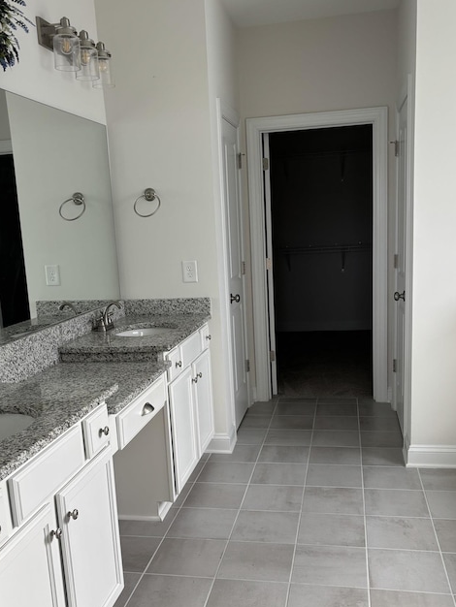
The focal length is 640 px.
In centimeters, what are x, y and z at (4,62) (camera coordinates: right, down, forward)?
(-87, -94, 253)

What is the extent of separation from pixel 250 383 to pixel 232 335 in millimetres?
796

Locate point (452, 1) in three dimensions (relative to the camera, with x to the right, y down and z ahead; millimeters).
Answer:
(1078, -1449, 3211)

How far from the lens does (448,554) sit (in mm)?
2604

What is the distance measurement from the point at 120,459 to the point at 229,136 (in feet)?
7.40

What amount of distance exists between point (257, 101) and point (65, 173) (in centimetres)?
187

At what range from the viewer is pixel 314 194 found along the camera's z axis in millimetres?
7304

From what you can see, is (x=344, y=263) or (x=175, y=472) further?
(x=344, y=263)

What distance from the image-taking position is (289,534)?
2817mm

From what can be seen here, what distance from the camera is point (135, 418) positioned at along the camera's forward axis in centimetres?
243

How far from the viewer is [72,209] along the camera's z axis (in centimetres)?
331

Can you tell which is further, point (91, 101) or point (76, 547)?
point (91, 101)

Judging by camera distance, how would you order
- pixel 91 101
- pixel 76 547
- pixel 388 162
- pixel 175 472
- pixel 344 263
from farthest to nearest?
1. pixel 344 263
2. pixel 388 162
3. pixel 91 101
4. pixel 175 472
5. pixel 76 547

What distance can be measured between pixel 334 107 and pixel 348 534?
2929 mm

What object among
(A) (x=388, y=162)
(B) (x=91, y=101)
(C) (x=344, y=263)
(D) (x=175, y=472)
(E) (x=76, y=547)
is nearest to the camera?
(E) (x=76, y=547)

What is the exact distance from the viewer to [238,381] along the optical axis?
4.33 metres

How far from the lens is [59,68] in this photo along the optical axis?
3085 mm

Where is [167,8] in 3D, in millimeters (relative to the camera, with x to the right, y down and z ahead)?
(-334, -1613, 3603)

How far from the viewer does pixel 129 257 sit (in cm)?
384

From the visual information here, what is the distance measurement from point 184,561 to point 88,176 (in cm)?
206

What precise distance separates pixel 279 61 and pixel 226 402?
94.2 inches

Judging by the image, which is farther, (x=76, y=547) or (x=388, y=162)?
(x=388, y=162)

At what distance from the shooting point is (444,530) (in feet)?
9.17
